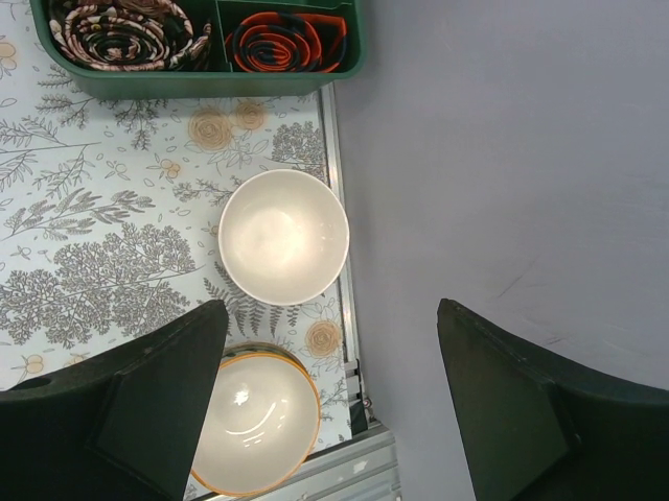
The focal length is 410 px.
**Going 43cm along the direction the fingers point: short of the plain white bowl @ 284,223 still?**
No

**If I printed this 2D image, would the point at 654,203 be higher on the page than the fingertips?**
Yes

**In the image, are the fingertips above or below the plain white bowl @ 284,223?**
Below

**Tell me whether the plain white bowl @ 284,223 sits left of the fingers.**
Yes

